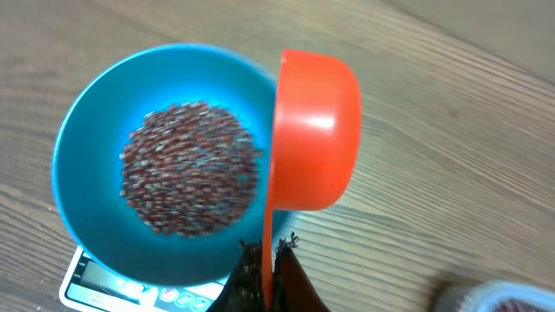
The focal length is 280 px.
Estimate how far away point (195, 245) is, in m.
0.23
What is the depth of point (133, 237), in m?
0.21
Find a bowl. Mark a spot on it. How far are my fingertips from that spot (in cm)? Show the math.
Where the fingertips would meet: pixel (274, 258), depth ≈ 9.5 cm
Bowl: pixel (179, 73), depth ≈ 22.6 cm
Forward = object depth - fingertip depth = 22.6 - 9.5 = 13.1 cm
Right of the fingertips ≈ -7.7 cm
Down from the fingertips ≈ -10.1 cm
Total distance = sqrt(forward^2 + right^2 + down^2) = sqrt(13.1^2 + (-7.7)^2 + (-10.1)^2) = 18.2 cm
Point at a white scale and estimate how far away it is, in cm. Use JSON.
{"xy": [95, 290], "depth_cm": 24.5}
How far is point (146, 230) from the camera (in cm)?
22.3
